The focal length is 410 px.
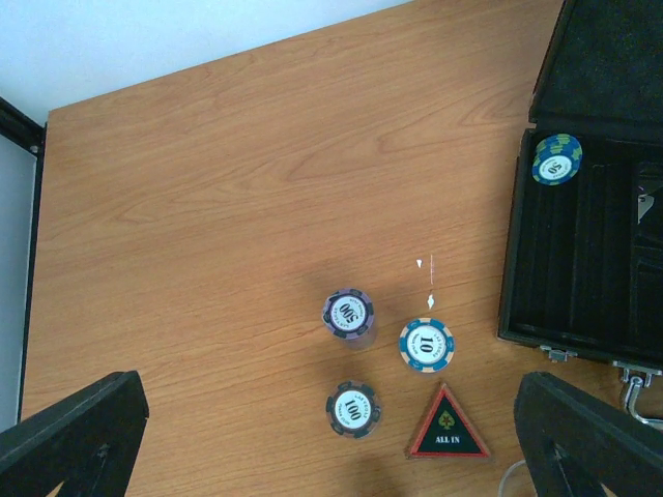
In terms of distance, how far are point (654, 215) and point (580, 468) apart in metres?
0.381

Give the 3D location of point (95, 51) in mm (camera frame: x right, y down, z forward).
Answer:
(-284, -244, 491)

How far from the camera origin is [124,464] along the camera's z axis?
8.7cm

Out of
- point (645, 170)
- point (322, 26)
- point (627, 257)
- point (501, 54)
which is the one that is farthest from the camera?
point (322, 26)

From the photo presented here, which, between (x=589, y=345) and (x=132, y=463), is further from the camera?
(x=589, y=345)

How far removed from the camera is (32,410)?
0.404 metres

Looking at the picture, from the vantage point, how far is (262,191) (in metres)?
0.449

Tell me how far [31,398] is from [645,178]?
0.636 metres

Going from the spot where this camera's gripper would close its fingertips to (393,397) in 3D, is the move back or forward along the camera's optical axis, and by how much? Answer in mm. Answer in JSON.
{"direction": "forward", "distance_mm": 257}

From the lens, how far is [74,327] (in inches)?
16.88

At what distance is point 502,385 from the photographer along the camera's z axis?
342 millimetres

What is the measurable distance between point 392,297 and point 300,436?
5.85 inches

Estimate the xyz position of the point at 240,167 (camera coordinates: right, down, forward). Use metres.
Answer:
(-0.100, -0.096, 0.465)

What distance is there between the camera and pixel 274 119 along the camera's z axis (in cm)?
48.2

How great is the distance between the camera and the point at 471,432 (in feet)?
1.079

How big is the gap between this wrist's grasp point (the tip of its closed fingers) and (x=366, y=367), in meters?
0.281

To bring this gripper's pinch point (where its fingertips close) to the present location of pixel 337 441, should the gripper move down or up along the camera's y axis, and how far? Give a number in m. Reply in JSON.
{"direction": "down", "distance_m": 0.130}

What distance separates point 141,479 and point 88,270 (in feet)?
0.749

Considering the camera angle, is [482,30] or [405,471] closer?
[405,471]

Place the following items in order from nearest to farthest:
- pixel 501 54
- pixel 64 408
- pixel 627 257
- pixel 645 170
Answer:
pixel 64 408
pixel 627 257
pixel 645 170
pixel 501 54

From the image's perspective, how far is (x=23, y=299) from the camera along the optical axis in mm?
501

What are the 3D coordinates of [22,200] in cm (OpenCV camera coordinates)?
(-41.4, -6.8, 54.4)

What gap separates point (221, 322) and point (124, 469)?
0.323m

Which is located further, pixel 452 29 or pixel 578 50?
pixel 452 29

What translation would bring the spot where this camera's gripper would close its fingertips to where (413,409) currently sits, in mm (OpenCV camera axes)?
(73, 102, 251)

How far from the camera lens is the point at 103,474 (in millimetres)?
80

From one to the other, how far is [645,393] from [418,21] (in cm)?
46.0
